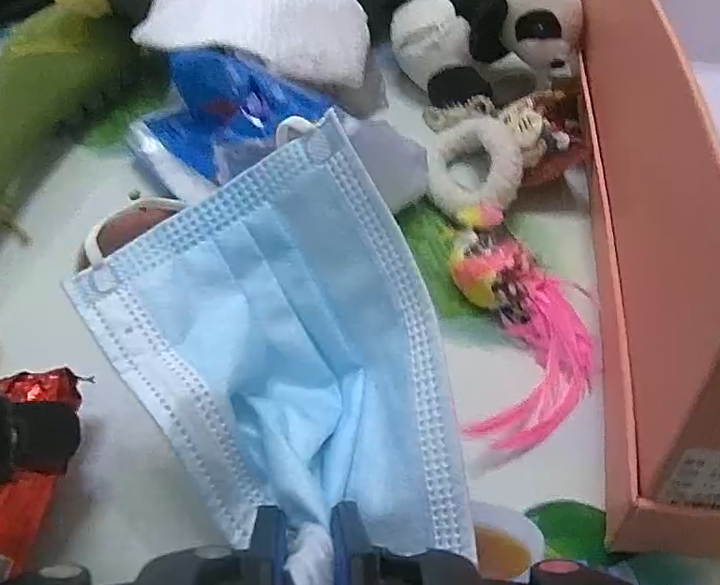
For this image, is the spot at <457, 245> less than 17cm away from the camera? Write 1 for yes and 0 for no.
0
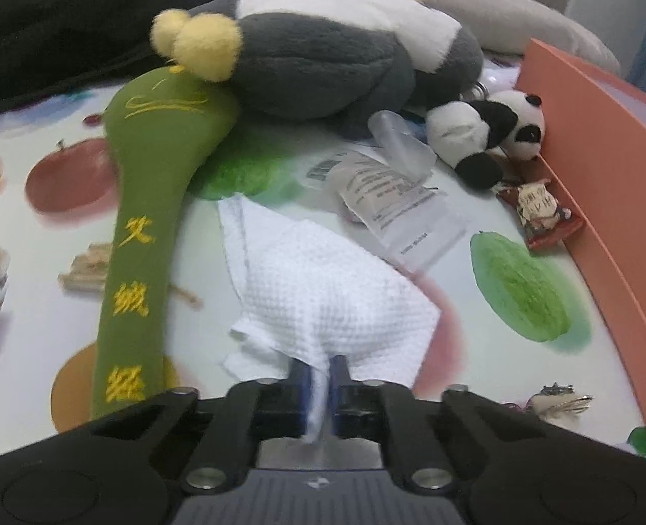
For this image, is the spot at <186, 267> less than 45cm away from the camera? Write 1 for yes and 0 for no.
1
